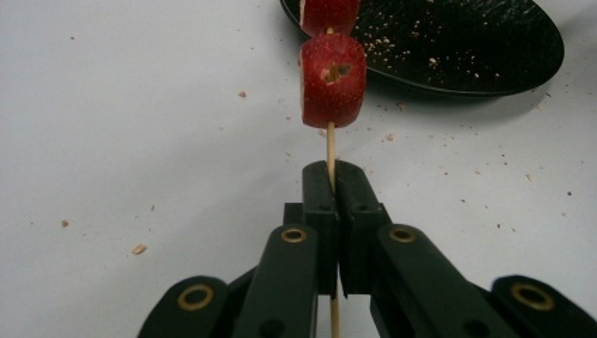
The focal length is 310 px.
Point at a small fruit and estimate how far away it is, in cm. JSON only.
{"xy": [332, 62], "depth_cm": 8.9}
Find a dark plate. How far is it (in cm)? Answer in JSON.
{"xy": [452, 47], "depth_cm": 22.1}
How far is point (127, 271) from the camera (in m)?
0.120
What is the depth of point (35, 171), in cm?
14.1
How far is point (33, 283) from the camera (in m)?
0.114
